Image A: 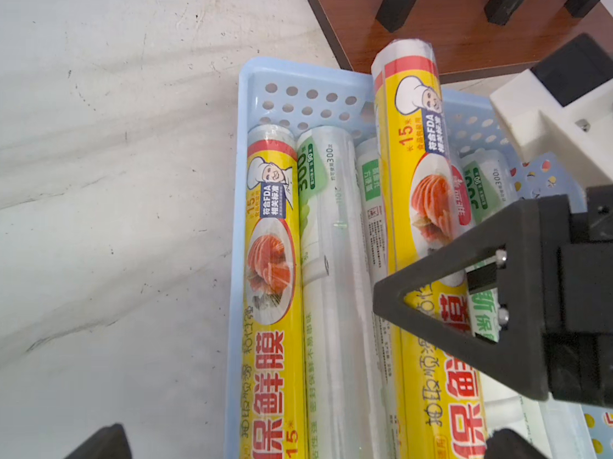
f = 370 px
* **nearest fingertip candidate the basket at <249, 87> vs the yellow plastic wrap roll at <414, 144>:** the yellow plastic wrap roll
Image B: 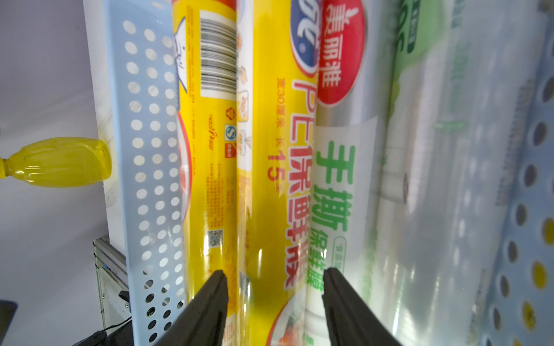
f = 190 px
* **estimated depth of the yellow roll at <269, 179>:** 4 inches
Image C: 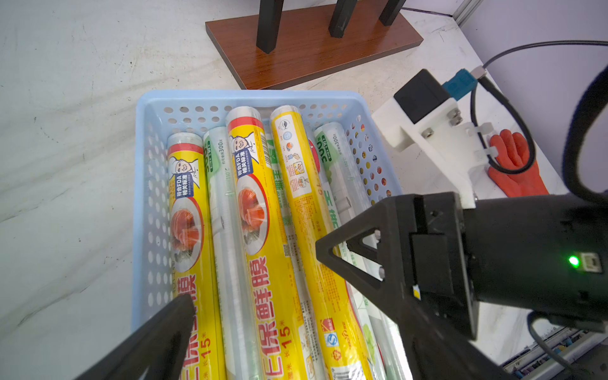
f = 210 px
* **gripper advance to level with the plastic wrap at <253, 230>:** 4 inches
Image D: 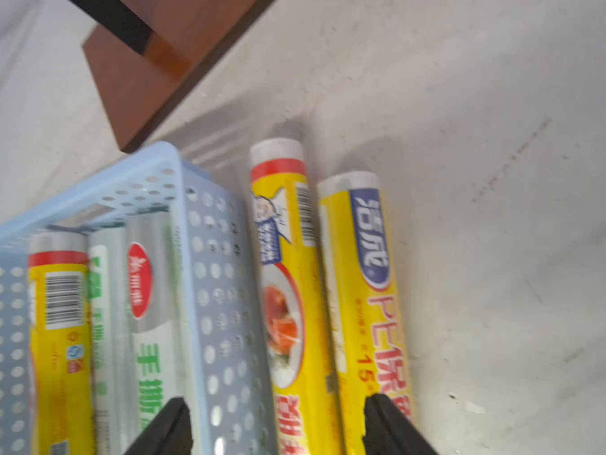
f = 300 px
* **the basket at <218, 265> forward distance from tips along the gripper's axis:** 4 inches
